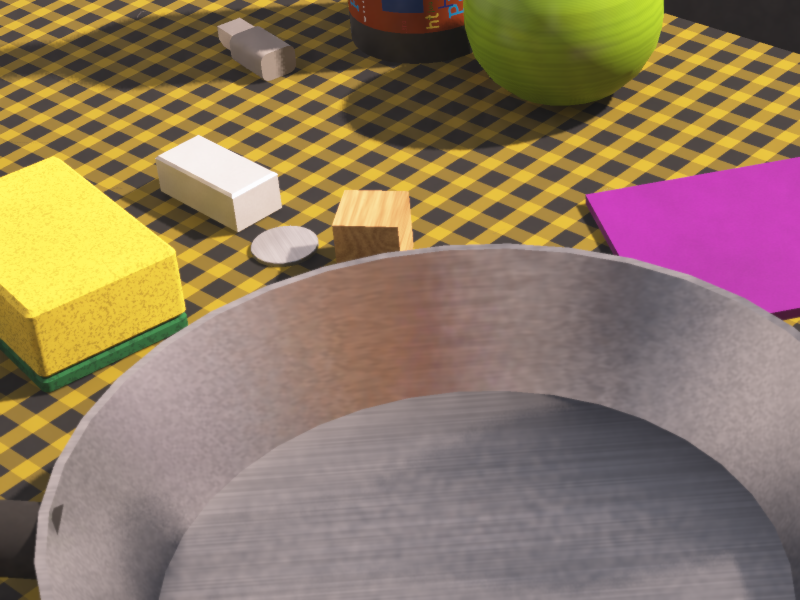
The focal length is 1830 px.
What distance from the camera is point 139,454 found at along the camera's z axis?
1.831ft

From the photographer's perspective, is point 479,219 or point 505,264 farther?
point 479,219

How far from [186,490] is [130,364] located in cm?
8.9

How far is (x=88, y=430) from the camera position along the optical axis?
1.787 feet

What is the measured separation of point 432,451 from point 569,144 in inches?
7.99

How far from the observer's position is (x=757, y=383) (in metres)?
0.562

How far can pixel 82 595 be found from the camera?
504mm

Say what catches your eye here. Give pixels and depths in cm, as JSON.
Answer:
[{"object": "coin", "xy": [284, 246], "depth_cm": 69.6}, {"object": "plug", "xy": [257, 49], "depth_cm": 80.7}]

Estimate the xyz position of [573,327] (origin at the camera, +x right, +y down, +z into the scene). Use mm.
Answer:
(57, 9, 601)

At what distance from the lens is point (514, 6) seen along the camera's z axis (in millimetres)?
726

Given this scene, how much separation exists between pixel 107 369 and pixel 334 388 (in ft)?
0.298

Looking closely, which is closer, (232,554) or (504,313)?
(232,554)

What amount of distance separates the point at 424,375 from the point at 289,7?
0.313 m

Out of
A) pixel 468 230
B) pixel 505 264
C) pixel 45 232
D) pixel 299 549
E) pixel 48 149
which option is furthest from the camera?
pixel 48 149

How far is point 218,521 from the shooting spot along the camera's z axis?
22.32 inches

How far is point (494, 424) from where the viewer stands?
23.43 inches

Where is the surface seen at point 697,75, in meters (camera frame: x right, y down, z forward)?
(0.128, -0.096, 0.784)

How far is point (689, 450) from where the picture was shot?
1.893 ft
